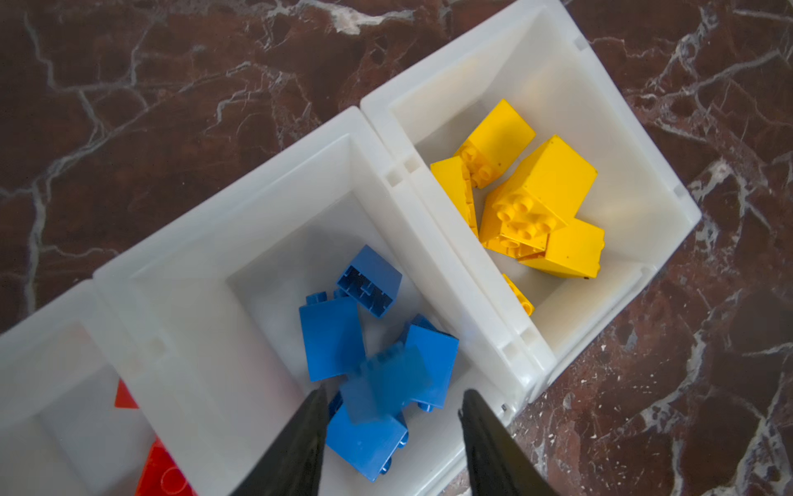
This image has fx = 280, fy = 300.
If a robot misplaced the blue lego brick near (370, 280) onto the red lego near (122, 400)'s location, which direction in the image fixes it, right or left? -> right
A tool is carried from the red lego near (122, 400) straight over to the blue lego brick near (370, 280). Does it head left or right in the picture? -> right
